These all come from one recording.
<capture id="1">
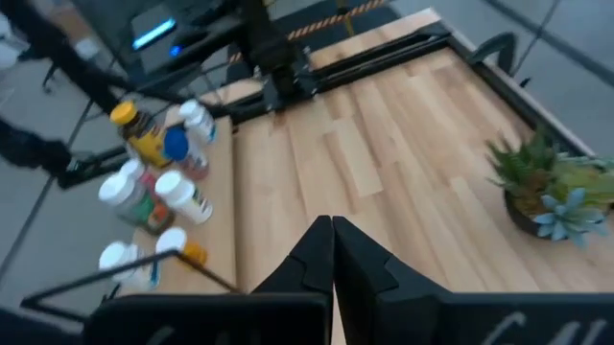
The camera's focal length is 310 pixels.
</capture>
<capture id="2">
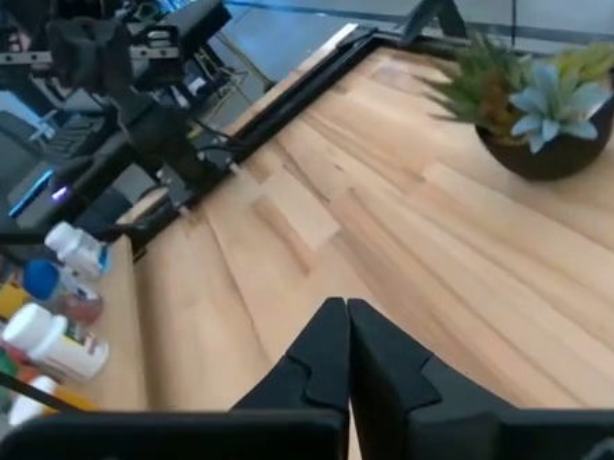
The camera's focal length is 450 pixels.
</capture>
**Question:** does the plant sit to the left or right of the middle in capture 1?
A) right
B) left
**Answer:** A)

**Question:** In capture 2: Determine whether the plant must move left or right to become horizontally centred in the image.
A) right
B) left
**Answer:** B)

